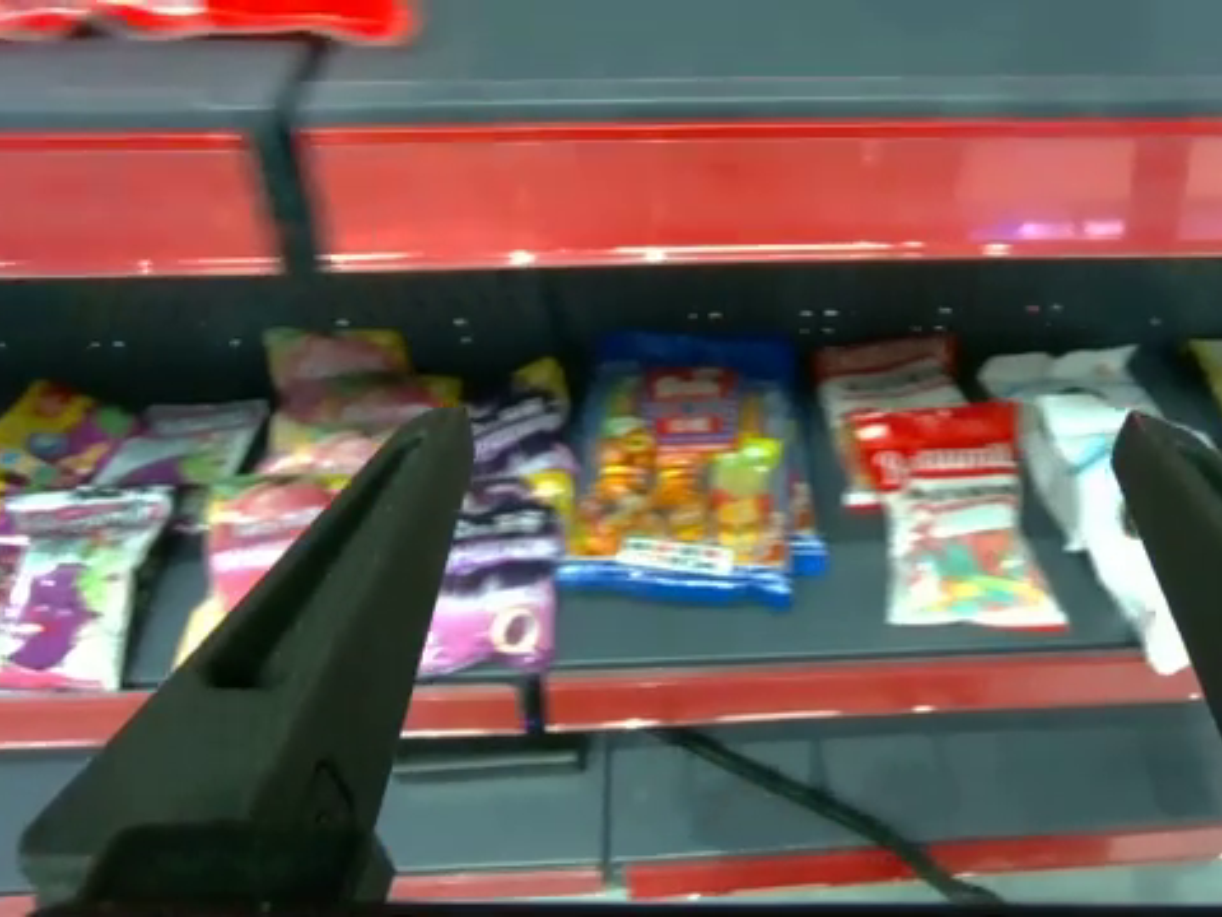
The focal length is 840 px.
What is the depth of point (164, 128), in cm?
23.4
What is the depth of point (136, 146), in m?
0.234
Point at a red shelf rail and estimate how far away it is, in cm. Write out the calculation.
Location: (525, 194)
Edges: (927, 120), (930, 255)
Apparent size = √((930 − 927)² + (255 − 120)²) = 135 px
Physical size ≈ 3.8 cm
Distance = focal length × physical size / apparent size = 840 × 3.8 / 135 = 23.6 cm
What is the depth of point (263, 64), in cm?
25.0
